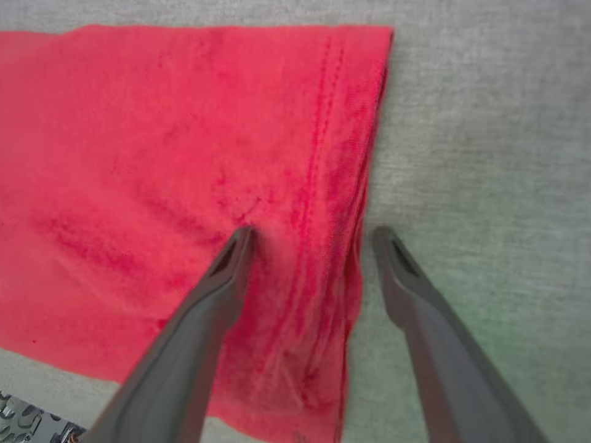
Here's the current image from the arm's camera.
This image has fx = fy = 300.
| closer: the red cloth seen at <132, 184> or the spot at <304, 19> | The spot at <304, 19>. |
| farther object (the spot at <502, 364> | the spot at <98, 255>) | The spot at <98, 255>. |
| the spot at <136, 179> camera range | 4.7 inches. |
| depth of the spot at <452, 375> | 2.4 inches. |
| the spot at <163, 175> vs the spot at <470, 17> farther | The spot at <163, 175>. |
